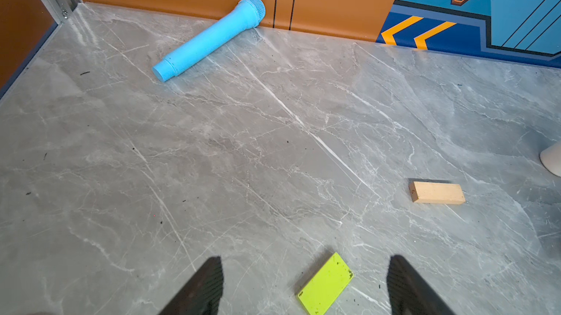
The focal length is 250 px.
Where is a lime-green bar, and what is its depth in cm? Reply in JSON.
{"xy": [324, 287], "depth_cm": 26.1}
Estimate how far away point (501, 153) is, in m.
0.437
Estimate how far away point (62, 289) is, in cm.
23.3
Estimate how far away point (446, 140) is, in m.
0.428
